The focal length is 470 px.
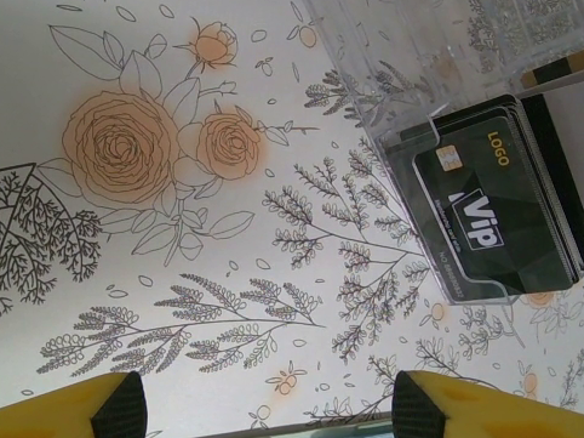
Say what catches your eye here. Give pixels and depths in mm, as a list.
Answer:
- black cards (504,202): 211 mm

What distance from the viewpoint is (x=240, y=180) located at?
185 mm

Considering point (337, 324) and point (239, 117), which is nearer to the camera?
point (239, 117)

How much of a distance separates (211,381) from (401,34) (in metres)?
0.189

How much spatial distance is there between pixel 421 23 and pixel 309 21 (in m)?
0.075

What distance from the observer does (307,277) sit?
0.658ft

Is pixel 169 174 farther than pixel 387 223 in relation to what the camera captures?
No

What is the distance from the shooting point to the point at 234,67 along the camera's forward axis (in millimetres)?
187

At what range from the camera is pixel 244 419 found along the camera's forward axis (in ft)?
0.589

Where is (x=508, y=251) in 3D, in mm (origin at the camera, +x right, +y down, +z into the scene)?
(98, 15, 221)

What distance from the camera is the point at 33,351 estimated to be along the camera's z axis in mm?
140

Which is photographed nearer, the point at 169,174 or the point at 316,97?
the point at 169,174

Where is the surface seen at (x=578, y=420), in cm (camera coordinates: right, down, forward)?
(4.1, 2.9, 7.1)

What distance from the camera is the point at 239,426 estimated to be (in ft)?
0.585

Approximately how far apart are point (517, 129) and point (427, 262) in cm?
7.8

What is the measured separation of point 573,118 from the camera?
202 millimetres

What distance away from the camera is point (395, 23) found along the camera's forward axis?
24.1 cm

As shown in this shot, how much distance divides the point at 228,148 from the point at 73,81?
0.196 ft
